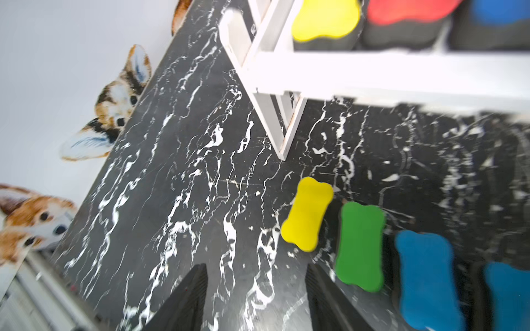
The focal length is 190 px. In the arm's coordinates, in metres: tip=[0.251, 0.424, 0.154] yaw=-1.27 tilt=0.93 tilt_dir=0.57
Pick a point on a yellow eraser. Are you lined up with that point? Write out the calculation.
Yellow eraser: at (306, 213)
Going straight down, the gripper lands at: (300, 265)
Error right in the image ≈ 0.014 m
Error up in the image ≈ 0.049 m
Image right, in the arm's axes = (cos(yaw), sin(yaw)) = (cos(-1.27), sin(-1.27)) = (0.296, -0.955)
Image up, in the arm's axes = (-sin(yaw), cos(yaw)) = (0.955, 0.296)
Move = error right × image right + error up × image up = 0.014 × (0.296, -0.955) + 0.049 × (0.955, 0.296) = (0.051, 0.001) m
Target = tip + move = (0.251, 0.424) + (0.051, 0.001) = (0.302, 0.425) m
Distance to move = √(0.051² + 0.001²) = 0.051 m
Lined up (within 0.02 m)? 0.051 ≥ 0.02, so no
